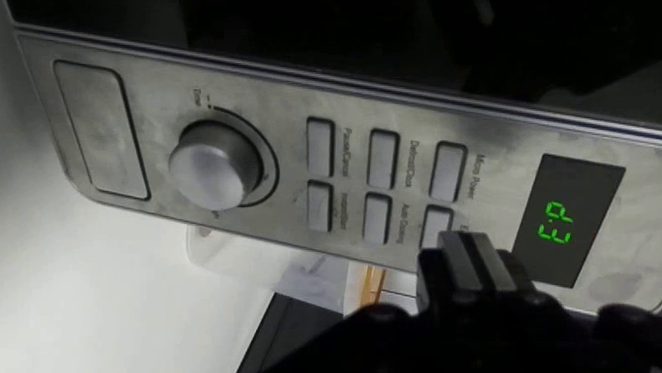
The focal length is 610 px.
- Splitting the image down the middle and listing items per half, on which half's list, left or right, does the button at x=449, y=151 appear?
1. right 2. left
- 1
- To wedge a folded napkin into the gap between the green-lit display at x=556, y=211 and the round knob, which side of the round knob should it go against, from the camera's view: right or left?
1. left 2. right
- 2
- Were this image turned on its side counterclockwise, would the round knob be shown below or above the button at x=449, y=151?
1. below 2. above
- 1
